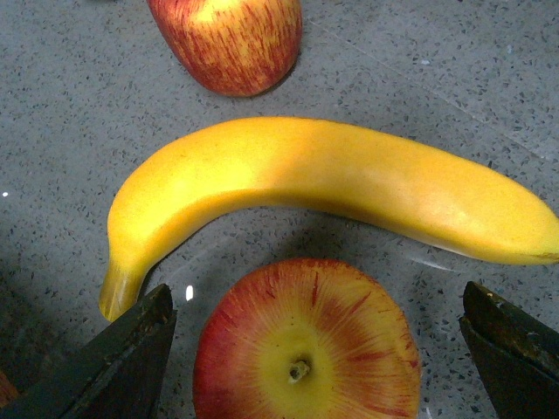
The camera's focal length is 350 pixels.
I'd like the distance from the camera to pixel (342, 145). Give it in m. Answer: The depth is 0.132 metres.
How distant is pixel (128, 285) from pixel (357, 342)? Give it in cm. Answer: Straight line: 10.9 centimetres.
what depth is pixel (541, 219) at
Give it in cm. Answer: Depth: 12.2 centimetres.
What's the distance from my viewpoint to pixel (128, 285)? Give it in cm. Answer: About 15.4 centimetres.
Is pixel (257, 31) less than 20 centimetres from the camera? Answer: yes
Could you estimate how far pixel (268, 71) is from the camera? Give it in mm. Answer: About 167 millimetres from the camera.
